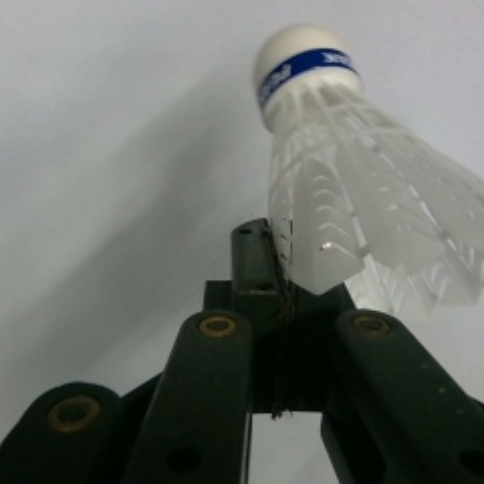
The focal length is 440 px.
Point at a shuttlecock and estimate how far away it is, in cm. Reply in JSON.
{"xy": [366, 192], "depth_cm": 8.6}
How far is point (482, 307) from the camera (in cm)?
17.1
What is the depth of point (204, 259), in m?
0.16
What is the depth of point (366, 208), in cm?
8.5
